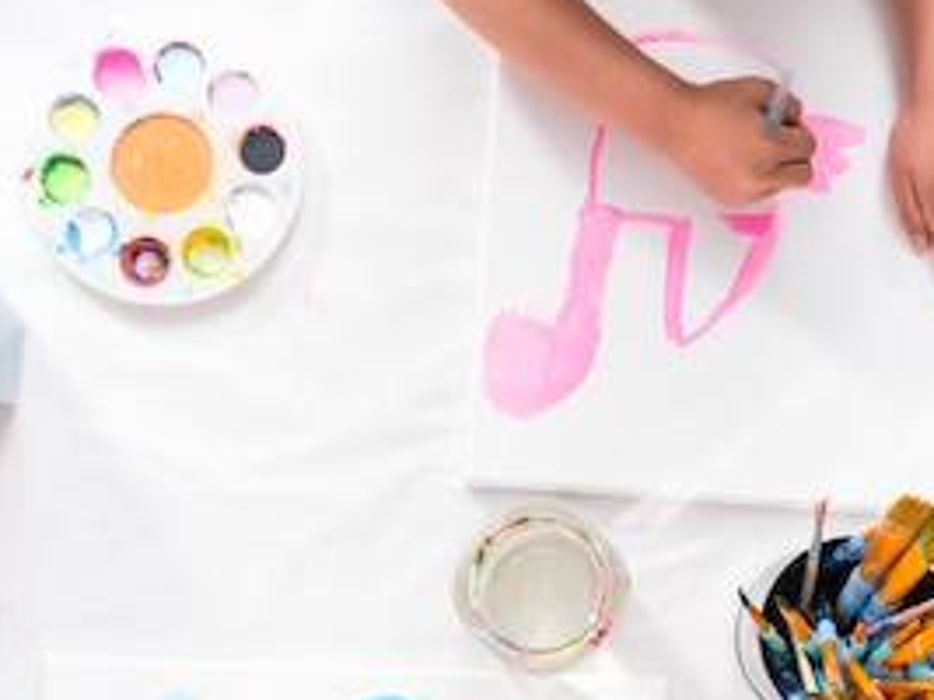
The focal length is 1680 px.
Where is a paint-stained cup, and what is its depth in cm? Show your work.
Location: (540, 589)
Edge pixels: (456, 579), (627, 596)
Apparent size = sqrt((627 - 456)**2 + (596 - 579)**2) = 172 px
Real size ~ 9.9 cm
Distance = focal length * real size / apparent size = 1680 * 9.9 / 172 = 96.7 cm
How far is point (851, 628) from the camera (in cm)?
85.9
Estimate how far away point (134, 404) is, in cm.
99.6
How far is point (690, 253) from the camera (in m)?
1.009
